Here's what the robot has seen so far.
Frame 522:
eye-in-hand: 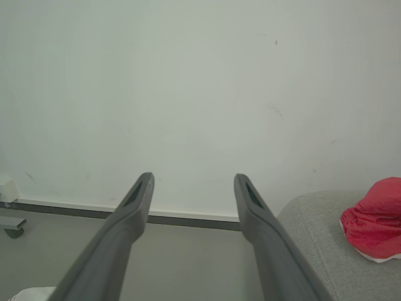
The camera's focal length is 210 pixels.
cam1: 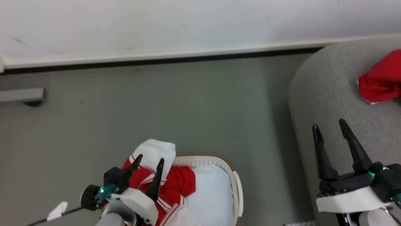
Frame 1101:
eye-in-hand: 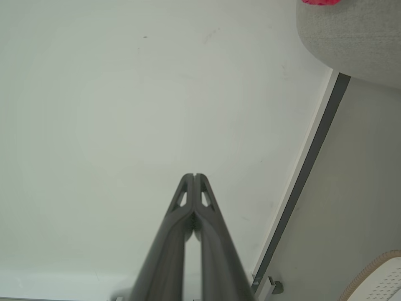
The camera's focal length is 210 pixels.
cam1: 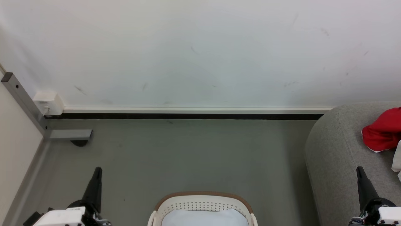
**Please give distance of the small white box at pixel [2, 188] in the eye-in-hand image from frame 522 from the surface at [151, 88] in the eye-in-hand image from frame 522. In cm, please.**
~75.1 cm.

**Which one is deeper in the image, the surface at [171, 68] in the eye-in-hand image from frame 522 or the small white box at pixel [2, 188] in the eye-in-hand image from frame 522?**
The small white box at pixel [2, 188] in the eye-in-hand image from frame 522.

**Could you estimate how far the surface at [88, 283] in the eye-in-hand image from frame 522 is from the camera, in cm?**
~5.1 cm.

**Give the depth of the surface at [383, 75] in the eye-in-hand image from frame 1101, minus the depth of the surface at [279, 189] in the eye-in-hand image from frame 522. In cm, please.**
-41.0 cm.

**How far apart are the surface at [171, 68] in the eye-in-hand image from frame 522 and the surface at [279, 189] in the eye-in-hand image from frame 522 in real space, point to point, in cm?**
~48.1 cm.

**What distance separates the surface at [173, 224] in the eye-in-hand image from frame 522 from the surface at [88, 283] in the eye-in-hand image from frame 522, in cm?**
~75.7 cm.

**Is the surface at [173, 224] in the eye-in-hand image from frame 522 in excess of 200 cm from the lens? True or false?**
False.

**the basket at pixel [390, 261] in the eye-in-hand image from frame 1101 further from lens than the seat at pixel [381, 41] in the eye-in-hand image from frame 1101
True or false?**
True.

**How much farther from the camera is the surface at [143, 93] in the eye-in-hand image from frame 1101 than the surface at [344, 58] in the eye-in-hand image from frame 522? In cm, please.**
9.9 cm.

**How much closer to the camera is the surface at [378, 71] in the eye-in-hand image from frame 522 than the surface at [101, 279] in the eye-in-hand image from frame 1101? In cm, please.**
45.0 cm.

